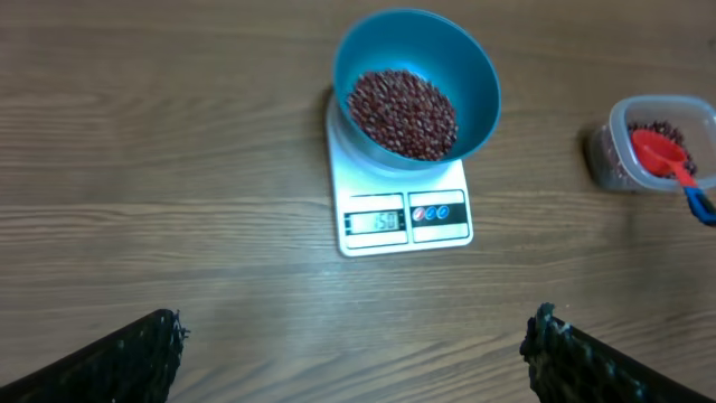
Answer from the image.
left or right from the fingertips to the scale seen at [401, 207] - Right.
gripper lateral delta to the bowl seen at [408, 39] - 5.3 cm to the right.
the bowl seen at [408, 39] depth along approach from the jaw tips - 36.1 cm.
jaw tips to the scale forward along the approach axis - 28.3 cm.
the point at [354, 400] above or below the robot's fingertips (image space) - Below.
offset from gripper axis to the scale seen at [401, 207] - 4.5 cm to the right, 10.7 cm down.
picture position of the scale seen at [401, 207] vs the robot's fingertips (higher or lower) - Higher.
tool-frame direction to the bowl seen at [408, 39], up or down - Up.
